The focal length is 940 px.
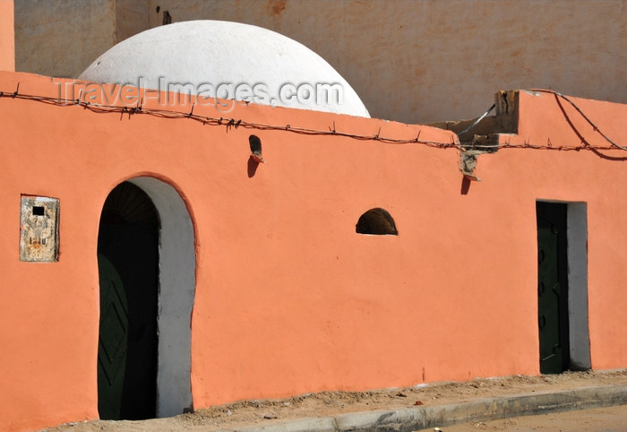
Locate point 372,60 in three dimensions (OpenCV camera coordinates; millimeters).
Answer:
(826, -2187, 13289)

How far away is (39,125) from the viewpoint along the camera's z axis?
21.6 ft

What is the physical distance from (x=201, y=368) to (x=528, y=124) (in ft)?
15.6

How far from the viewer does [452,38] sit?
12.7 m

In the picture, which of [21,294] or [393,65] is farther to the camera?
[393,65]

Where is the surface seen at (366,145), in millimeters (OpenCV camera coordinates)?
(494, -652, 8758)

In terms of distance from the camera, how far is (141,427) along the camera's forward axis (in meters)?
6.89

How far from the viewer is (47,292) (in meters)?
6.56

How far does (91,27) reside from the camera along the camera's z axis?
578 inches

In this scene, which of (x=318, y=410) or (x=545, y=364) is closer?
(x=318, y=410)

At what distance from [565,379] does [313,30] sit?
6451 mm

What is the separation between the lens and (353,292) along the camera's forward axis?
8.52m

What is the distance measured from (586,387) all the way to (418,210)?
2431 mm

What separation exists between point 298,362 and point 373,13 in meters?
6.68

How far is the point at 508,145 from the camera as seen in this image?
9883 millimetres

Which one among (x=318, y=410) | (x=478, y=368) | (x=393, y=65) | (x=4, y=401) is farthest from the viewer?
(x=393, y=65)

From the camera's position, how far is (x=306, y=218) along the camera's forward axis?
324 inches

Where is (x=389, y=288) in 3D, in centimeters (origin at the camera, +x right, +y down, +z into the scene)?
(71, 67, 880)

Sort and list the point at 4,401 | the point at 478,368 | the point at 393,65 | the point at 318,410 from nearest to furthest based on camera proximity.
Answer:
1. the point at 4,401
2. the point at 318,410
3. the point at 478,368
4. the point at 393,65

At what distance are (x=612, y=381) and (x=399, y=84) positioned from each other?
5128 mm

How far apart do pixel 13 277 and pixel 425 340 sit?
13.7 feet

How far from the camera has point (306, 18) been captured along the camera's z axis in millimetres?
13875

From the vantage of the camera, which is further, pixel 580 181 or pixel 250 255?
pixel 580 181
